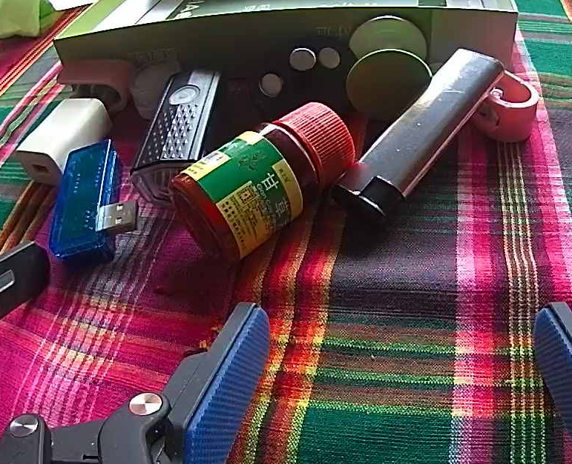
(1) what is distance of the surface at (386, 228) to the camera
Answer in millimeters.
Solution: 144 millimeters.
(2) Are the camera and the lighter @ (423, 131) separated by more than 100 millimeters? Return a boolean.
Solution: True
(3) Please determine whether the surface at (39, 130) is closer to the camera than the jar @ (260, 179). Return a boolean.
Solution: False
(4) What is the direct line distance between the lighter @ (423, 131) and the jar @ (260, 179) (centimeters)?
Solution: 5.7 centimeters.
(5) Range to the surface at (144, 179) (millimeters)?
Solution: 158 millimeters.
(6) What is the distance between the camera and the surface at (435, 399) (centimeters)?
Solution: 10.7 centimeters.
